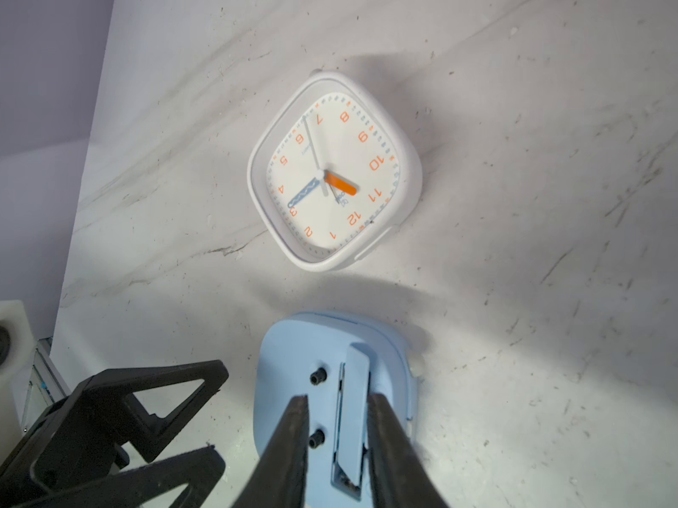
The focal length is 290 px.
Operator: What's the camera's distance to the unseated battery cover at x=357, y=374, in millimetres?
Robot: about 142 millimetres
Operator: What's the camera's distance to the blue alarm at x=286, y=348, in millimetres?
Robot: about 165 millimetres
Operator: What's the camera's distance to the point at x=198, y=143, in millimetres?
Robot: about 288 millimetres
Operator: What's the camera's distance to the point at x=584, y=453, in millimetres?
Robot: about 128 millimetres
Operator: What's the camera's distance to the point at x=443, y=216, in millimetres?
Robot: about 163 millimetres
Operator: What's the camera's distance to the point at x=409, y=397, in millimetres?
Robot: about 148 millimetres
